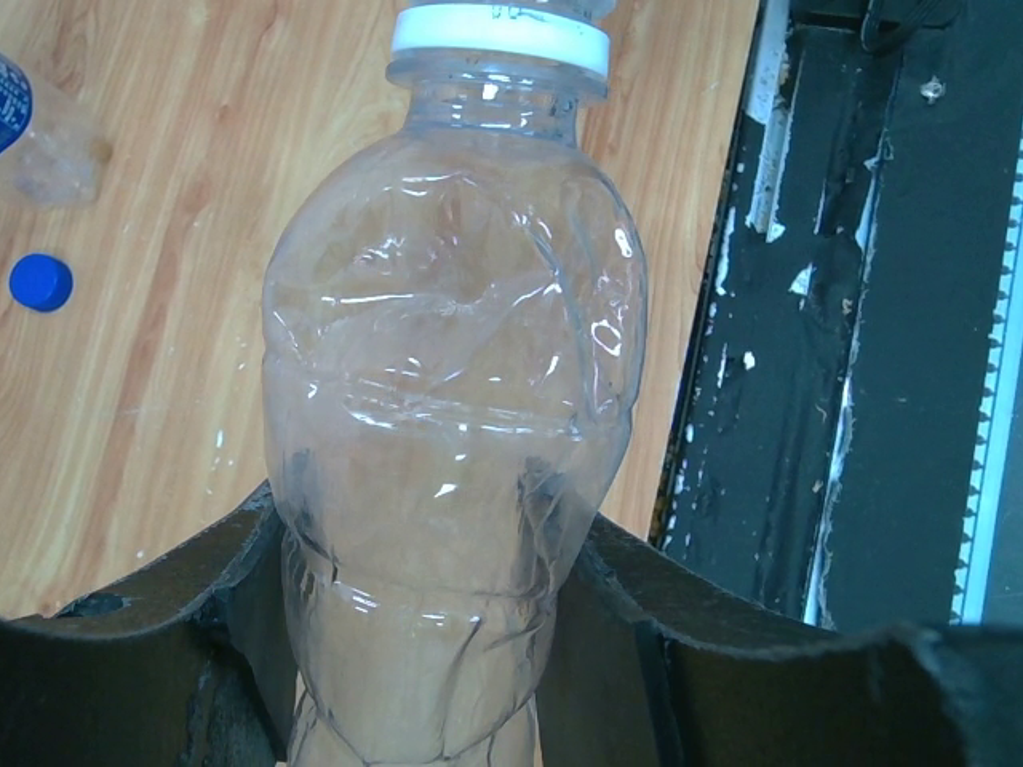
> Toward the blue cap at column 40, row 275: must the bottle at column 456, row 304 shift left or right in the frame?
Left
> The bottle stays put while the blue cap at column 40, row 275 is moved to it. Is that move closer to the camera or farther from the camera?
Closer
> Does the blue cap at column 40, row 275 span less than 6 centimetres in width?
Yes
